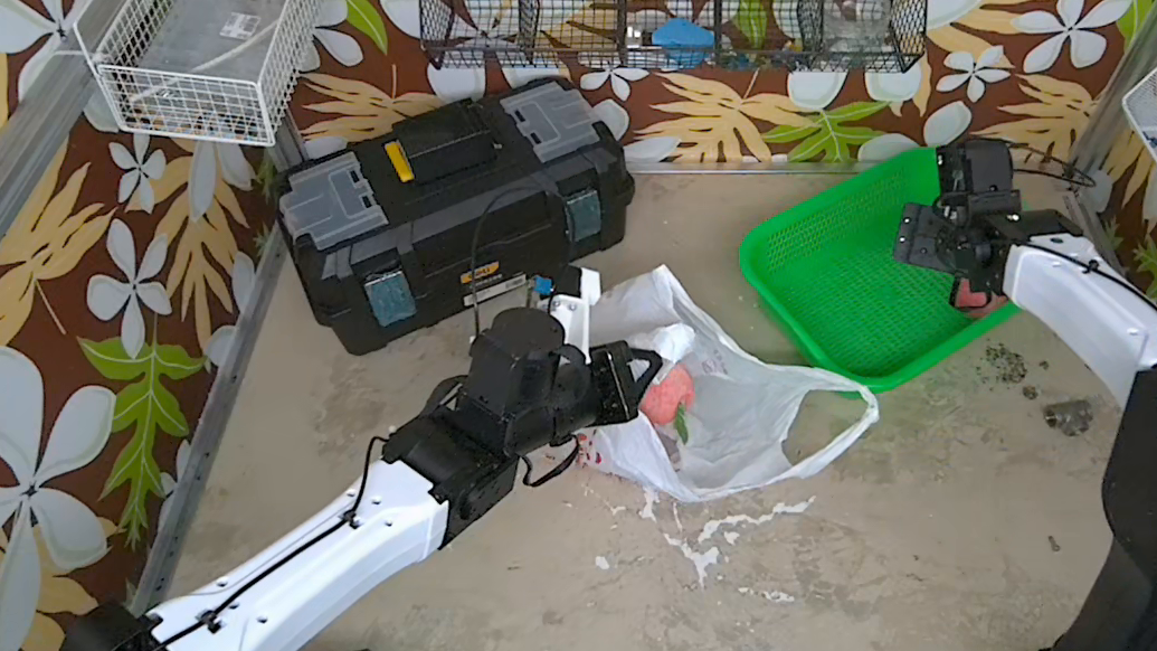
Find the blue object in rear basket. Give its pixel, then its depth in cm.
(684, 41), 96.1 cm
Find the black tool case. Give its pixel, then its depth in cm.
(390, 238), 92.0 cm
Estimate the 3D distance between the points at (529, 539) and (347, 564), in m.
0.414
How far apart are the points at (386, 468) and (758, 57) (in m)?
0.628
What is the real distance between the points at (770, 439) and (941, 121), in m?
0.598
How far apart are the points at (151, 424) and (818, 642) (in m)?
0.755
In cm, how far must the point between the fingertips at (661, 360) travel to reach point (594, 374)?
10.3
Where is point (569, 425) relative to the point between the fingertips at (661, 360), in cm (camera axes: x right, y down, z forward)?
-7.8, 3.9, -10.9
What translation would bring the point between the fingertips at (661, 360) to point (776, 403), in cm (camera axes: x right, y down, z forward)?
12.7, 6.0, 9.9
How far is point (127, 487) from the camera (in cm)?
87.3
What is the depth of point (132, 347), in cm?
88.2
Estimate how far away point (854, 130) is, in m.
1.216
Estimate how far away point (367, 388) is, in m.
1.001
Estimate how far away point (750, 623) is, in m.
0.832
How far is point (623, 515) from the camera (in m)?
0.902
